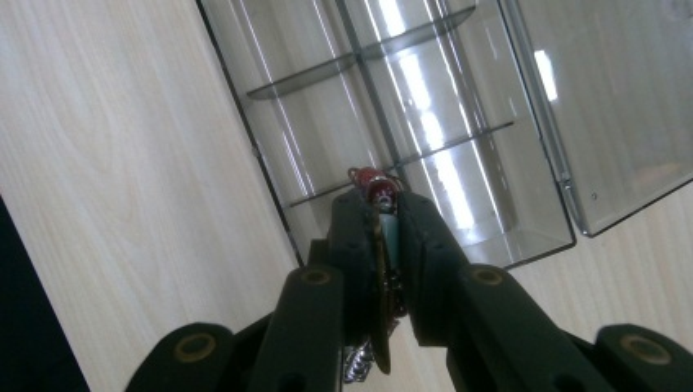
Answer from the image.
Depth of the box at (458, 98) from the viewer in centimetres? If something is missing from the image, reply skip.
About 19.7 cm.

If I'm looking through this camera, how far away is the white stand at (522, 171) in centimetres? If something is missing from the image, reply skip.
skip

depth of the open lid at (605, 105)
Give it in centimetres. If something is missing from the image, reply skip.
It's roughly 19.5 cm from the lens.

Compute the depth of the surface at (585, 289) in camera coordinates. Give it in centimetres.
Roughly 21.6 cm from the viewpoint.

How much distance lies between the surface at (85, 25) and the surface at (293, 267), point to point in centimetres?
Approximately 17.5 cm.

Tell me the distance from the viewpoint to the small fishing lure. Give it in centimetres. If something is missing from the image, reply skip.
Roughly 11.4 cm.

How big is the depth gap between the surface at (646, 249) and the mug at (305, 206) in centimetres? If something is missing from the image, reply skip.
skip

